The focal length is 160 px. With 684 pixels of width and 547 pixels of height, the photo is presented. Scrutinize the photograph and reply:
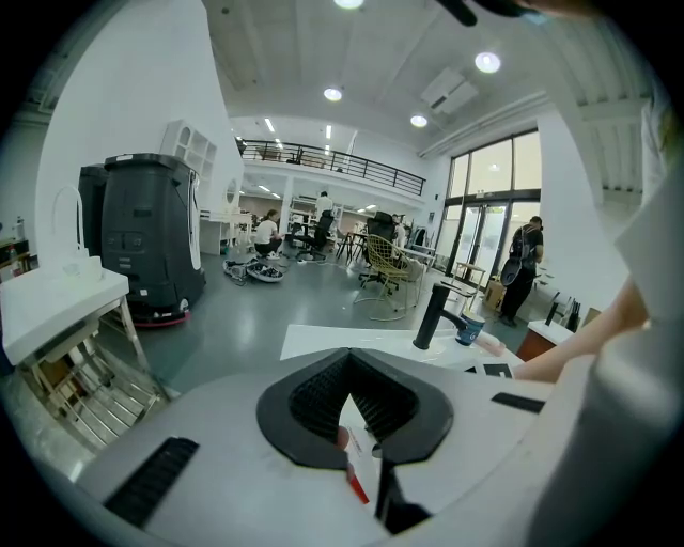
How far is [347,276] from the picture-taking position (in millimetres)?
2584

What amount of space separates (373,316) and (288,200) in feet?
15.78

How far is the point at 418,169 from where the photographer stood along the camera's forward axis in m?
5.26

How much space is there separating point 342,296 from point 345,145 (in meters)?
5.99

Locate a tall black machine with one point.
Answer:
[145,239]

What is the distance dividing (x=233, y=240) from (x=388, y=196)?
496.9 cm

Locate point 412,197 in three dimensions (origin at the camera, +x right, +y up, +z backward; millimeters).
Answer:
(2444, 2743, -5379)

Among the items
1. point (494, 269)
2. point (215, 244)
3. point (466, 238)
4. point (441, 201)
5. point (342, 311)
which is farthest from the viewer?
point (441, 201)

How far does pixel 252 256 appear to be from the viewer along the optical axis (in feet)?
8.44

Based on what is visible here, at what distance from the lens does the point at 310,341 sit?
0.34m

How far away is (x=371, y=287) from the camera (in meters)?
2.24

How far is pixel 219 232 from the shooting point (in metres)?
2.17

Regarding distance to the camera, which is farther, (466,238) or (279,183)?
(279,183)

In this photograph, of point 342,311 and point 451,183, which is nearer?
point 342,311

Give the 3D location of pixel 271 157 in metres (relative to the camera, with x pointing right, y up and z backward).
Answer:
(-2.415, 3.759, -4.387)

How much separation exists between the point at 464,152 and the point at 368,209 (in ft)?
13.09

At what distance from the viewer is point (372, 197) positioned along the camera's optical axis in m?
5.41

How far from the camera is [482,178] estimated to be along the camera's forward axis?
3314mm
